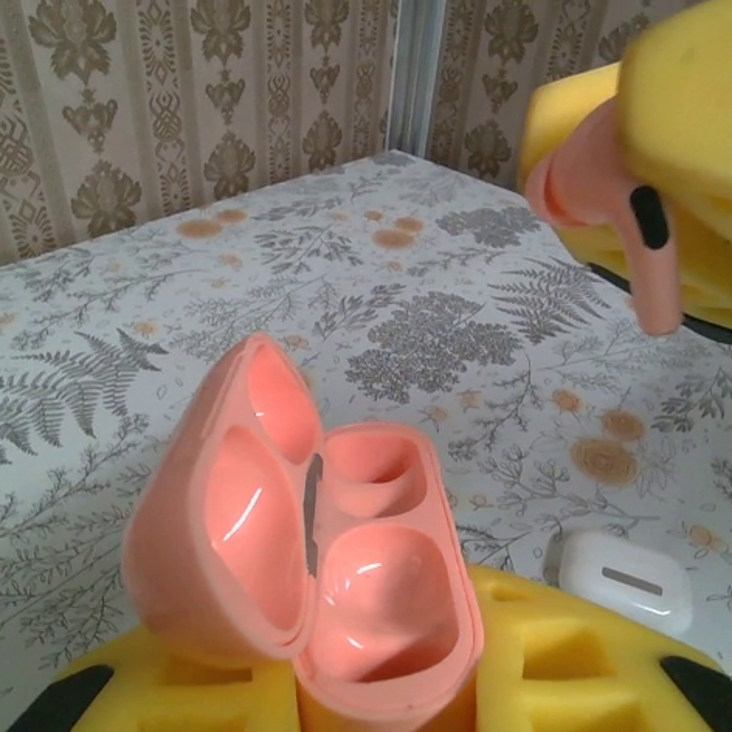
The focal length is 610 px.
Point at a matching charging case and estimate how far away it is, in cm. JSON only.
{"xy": [284, 538], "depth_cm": 7.4}
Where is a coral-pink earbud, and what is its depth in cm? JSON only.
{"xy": [580, 186], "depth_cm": 7.5}
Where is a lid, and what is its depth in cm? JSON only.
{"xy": [219, 559], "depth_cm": 6.0}
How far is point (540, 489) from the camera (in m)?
0.342
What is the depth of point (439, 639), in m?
0.069
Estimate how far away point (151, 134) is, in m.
0.544
